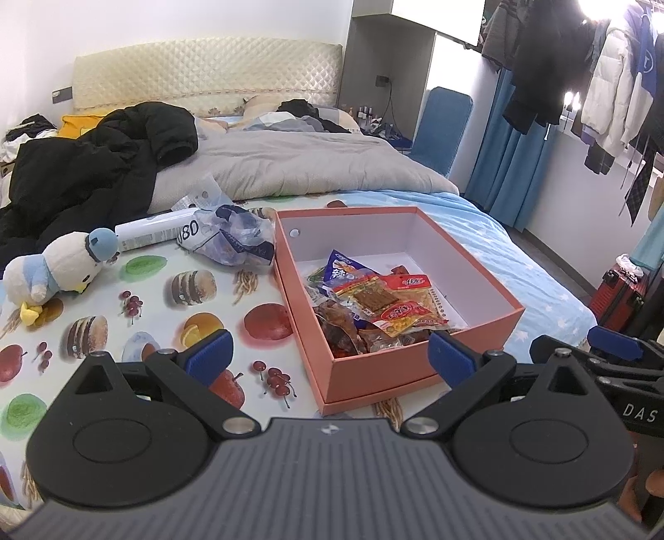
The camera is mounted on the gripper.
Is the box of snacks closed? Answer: No, the box is open at the top.
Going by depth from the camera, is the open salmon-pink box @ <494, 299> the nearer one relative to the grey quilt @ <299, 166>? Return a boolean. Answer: true
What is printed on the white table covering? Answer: It is printed with fruits, macarons and wheat ears.
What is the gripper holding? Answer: Nothing
